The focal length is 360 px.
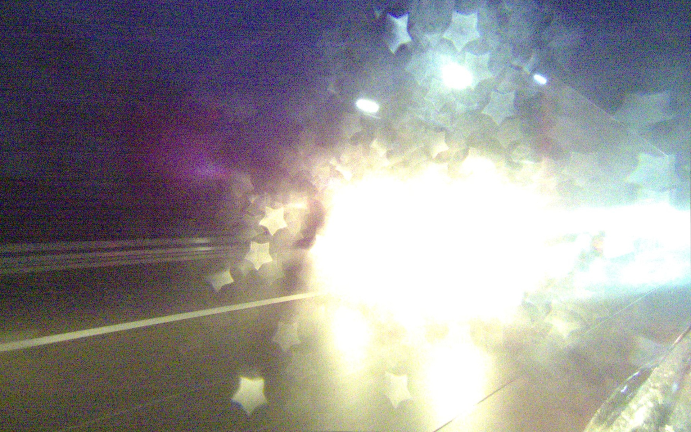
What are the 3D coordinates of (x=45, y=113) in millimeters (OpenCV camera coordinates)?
(-9202, -2950, 11119)

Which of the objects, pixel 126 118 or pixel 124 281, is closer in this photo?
pixel 124 281

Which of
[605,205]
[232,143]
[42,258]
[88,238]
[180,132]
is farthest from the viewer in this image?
[232,143]

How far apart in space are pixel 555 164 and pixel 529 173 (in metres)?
1.04

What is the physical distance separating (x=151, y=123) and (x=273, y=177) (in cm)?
437

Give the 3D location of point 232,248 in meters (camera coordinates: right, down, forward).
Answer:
(-2.80, 0.90, 9.21)

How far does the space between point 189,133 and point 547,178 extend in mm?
11812

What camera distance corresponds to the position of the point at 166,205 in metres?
11.9

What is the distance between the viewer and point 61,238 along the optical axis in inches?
280

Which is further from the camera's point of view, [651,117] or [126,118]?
[651,117]

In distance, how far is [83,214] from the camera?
35.9 feet

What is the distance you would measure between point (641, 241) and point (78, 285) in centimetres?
1590

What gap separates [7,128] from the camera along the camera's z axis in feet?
42.3

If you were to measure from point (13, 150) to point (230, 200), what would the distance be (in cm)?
642

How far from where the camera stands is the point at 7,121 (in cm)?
1307

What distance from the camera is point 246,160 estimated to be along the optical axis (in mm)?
14336

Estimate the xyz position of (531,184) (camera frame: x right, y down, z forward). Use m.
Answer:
(3.31, -0.46, 6.20)

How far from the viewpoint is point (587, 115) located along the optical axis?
7.89 m

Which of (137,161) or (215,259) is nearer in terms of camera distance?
(215,259)

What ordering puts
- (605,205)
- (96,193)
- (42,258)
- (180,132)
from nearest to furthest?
1. (42,258)
2. (605,205)
3. (96,193)
4. (180,132)

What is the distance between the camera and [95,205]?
10.7 meters

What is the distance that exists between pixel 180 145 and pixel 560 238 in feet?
35.1

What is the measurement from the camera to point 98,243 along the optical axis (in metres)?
7.48
